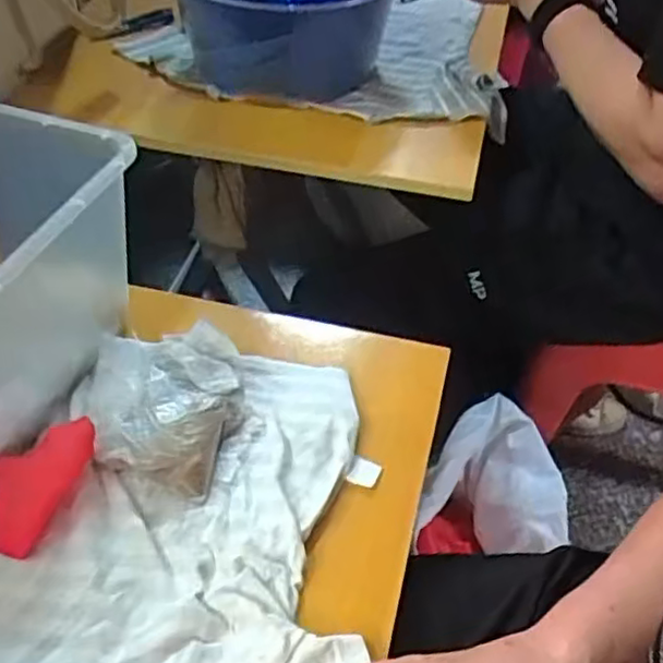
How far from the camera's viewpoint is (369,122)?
0.682 meters

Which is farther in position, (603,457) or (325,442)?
(603,457)

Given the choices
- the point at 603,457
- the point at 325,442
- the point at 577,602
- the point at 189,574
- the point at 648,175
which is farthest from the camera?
the point at 603,457

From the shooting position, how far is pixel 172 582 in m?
0.410

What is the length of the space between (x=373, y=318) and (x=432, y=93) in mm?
240

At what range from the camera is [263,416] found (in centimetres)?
49.3

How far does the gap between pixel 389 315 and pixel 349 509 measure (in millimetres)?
372

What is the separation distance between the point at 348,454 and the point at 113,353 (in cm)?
17.8

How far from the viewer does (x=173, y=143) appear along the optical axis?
666mm

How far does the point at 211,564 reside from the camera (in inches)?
16.31

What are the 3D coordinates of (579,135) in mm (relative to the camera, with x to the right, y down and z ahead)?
(256, -201, 738)

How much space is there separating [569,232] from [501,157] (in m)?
0.107

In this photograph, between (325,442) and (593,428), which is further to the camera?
(593,428)

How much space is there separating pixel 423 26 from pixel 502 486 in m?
0.560

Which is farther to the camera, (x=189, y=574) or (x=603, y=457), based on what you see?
(x=603, y=457)

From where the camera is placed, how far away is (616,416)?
1110 millimetres

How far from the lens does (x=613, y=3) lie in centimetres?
68.0

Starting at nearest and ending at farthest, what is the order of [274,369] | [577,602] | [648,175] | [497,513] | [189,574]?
[577,602]
[189,574]
[274,369]
[648,175]
[497,513]

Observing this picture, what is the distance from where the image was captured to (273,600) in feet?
1.299

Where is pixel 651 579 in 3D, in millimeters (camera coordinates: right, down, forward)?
(157, 122, 337)

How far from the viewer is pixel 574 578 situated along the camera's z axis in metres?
0.433

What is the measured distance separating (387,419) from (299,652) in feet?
0.584

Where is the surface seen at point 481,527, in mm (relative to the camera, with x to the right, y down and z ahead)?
(183, 239, 849)
